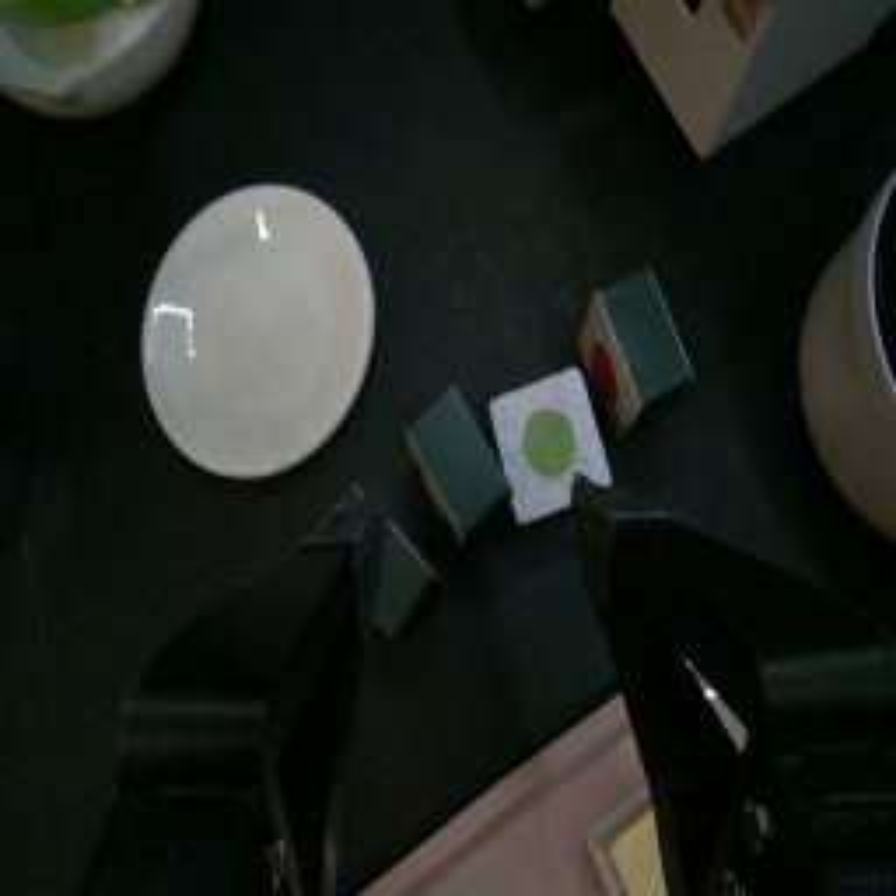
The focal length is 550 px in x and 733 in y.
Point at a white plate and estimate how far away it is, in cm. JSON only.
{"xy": [260, 327], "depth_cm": 23.0}
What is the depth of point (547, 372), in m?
0.225
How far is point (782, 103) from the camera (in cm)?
25.0
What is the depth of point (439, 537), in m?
0.213
